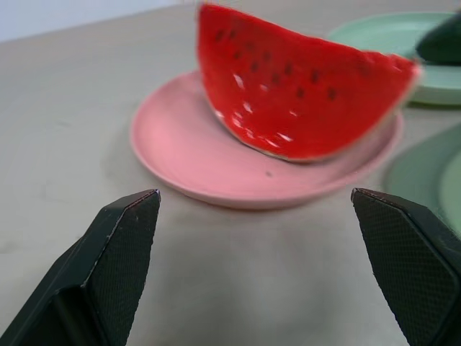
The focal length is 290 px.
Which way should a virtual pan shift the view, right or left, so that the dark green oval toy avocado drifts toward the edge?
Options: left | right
left

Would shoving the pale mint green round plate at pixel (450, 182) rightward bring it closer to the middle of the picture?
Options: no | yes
no

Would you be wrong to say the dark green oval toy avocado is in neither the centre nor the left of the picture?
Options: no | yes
no

